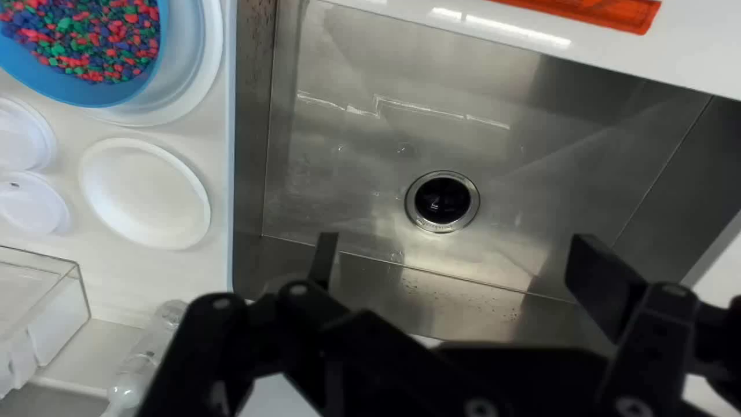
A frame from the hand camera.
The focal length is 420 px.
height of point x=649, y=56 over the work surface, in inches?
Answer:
Its height is 0.0 inches.
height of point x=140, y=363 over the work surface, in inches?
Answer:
It's 3.3 inches up.
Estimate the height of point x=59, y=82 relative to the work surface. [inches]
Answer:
Its height is 0.7 inches.
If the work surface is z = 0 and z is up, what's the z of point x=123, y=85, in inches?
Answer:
Its height is 0.6 inches.
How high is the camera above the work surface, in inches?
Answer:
It's 16.0 inches up.
